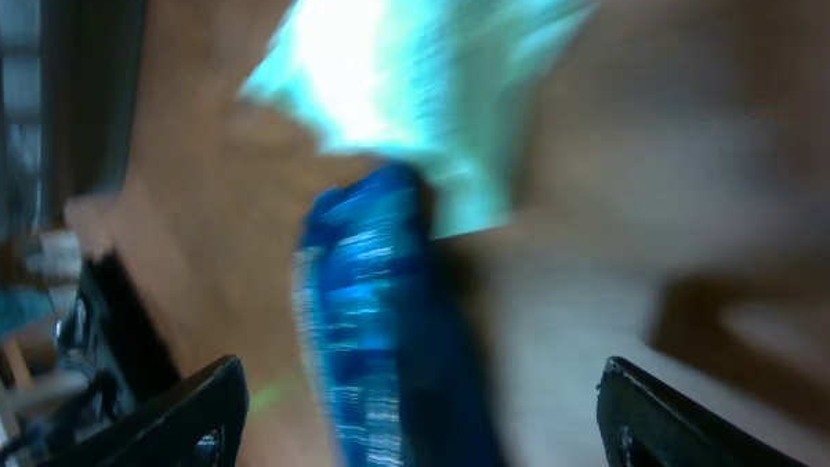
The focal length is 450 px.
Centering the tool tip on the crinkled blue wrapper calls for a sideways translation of 0.8 cm to the left.
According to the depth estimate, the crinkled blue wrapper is 11.5 cm from the camera.
